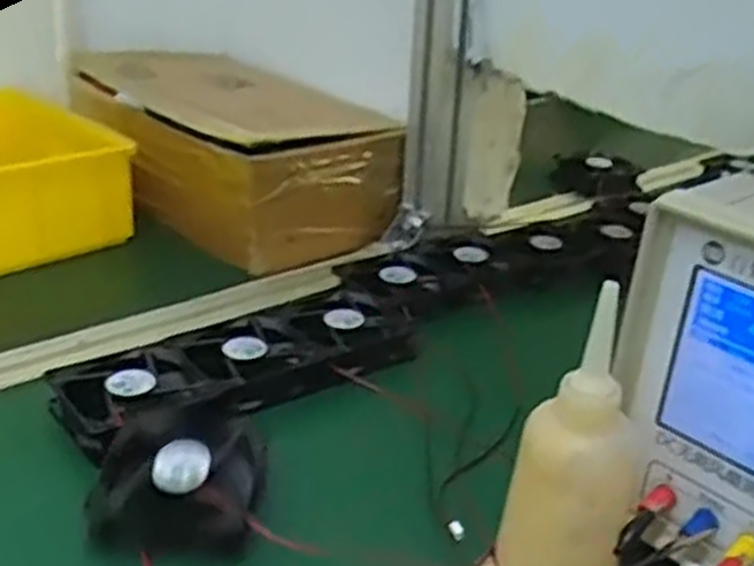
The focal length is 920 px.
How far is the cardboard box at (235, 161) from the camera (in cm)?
84.8
